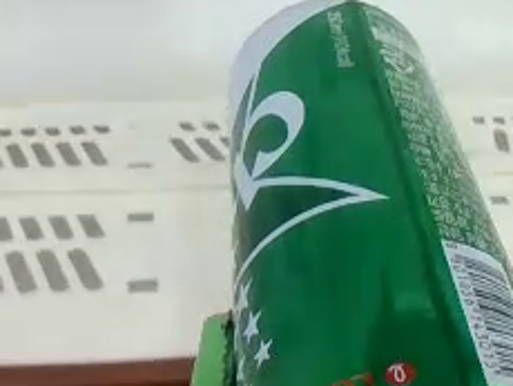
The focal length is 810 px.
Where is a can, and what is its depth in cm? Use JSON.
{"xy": [378, 266], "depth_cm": 13.5}
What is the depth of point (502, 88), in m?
0.443
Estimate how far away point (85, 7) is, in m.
0.370
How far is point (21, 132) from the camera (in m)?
0.353
